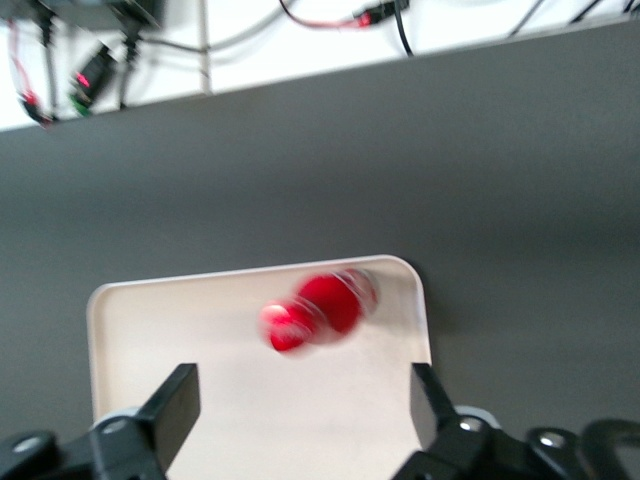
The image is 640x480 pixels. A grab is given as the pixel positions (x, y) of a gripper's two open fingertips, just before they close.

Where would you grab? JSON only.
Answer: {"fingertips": [[310, 270], [329, 367]]}

